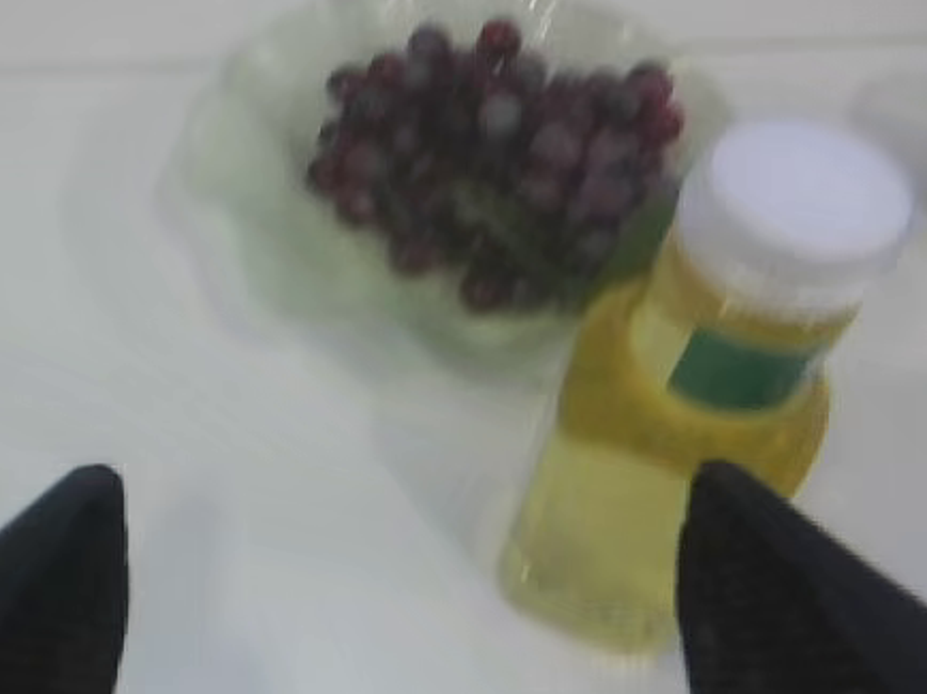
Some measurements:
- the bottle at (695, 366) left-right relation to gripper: Right
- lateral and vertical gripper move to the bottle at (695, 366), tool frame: Right by 2.5 in, down by 1.2 in
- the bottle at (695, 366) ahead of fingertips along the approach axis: 4.1 in
